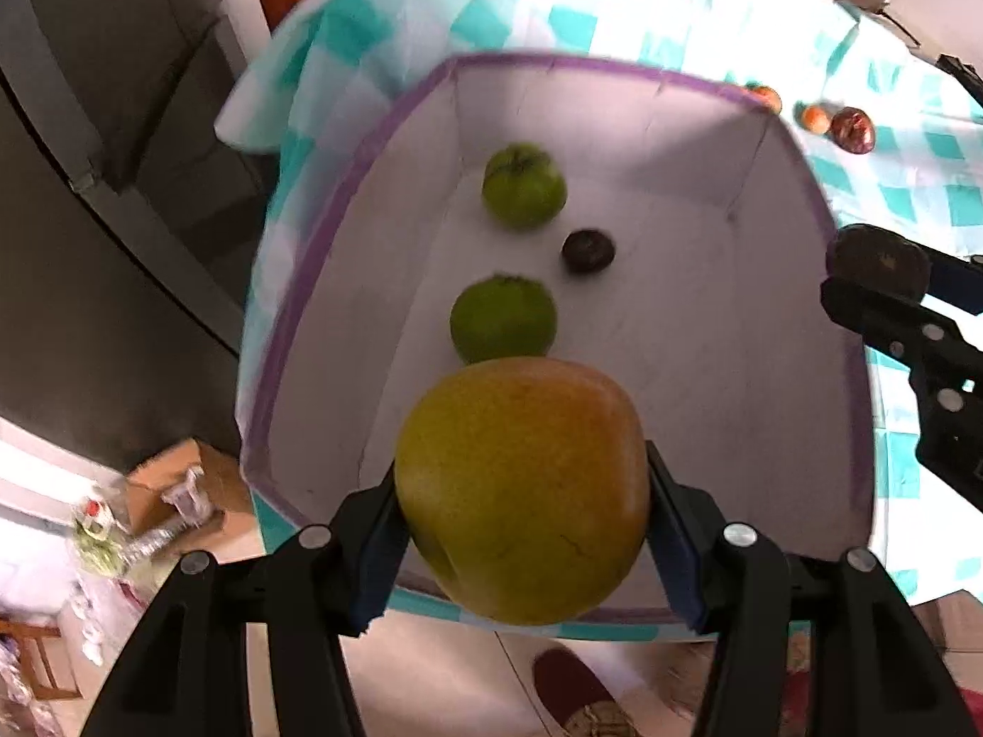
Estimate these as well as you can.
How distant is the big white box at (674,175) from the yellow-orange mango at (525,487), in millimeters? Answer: Roughly 332 millimeters.
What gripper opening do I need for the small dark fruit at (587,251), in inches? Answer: 1.5 inches or so.
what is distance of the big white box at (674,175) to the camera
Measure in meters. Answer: The depth is 0.330 meters.
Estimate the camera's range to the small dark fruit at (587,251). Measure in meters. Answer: About 0.288 meters from the camera.
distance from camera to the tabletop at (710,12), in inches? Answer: 14.8 inches, roughly.
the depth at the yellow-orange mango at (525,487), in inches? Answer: About 2.6 inches.
